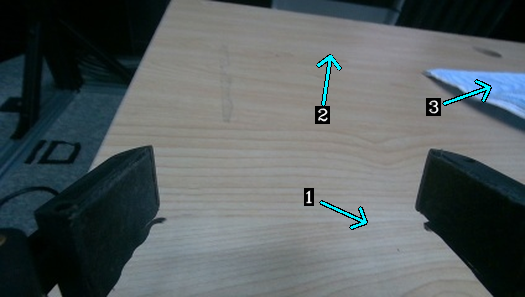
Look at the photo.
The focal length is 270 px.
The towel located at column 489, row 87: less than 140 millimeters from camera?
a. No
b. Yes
a. No
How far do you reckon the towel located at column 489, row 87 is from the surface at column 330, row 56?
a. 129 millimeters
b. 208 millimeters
b. 208 millimeters
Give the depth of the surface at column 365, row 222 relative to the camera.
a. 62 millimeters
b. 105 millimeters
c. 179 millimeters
c. 179 millimeters
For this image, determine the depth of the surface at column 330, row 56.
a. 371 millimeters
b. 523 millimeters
a. 371 millimeters
